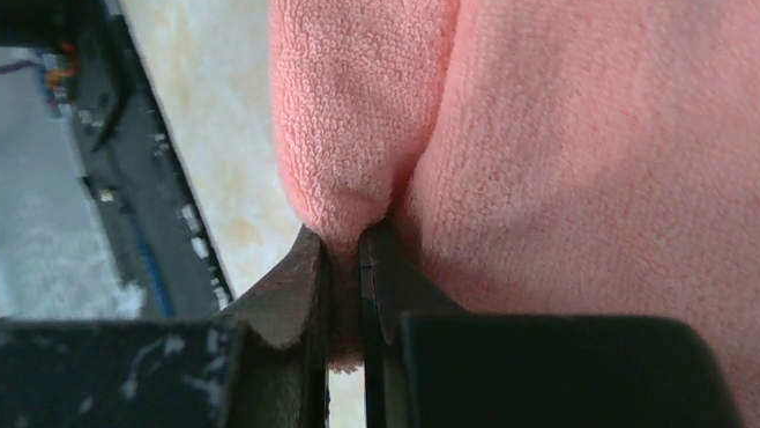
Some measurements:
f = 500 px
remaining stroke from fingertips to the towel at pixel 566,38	0.016 m
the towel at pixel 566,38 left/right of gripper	right
